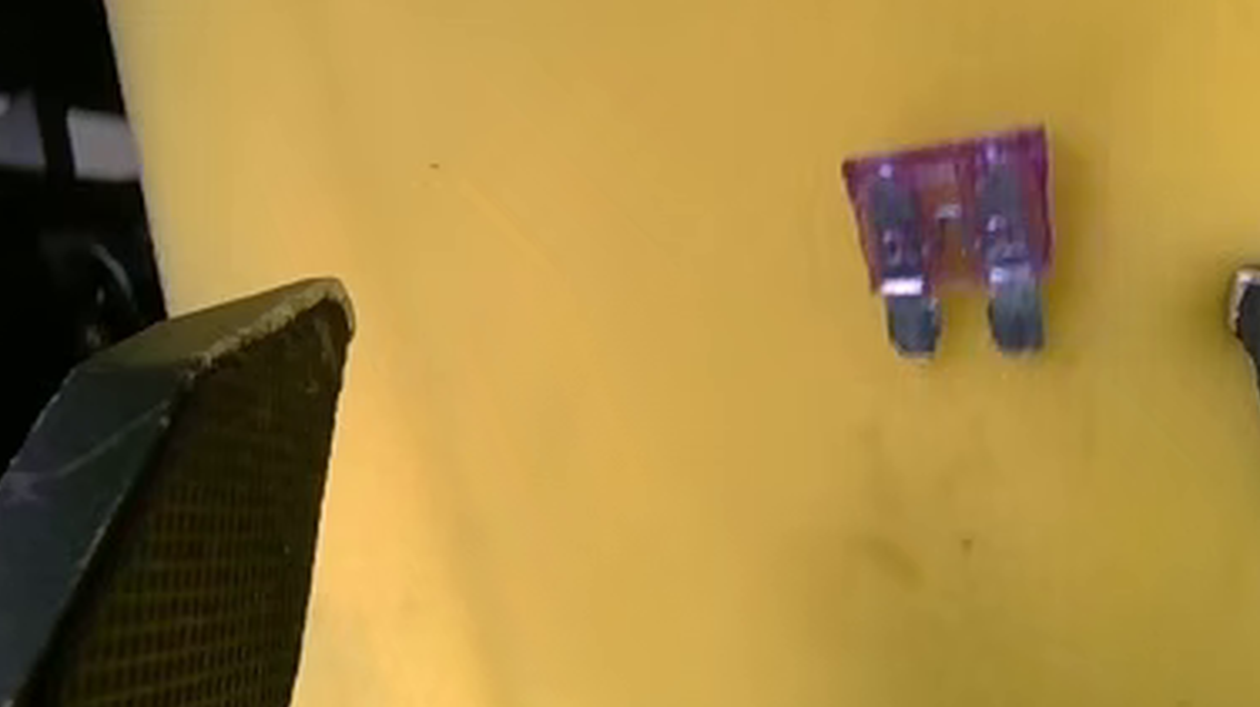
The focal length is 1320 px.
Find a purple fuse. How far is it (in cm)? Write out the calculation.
Location: (953, 216)
Endpoints: (870, 267), (1052, 237)
Apparent size = sqrt((1052 - 870)^2 + (267 - 237)^2) = 184 px
Physical size: about 1.6 cm
Distance = focal length * physical size / apparent size = 1320 * 1.6 / 184 = 11.5 cm
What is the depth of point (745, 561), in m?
0.124
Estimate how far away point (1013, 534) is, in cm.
10.9
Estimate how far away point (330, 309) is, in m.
0.100
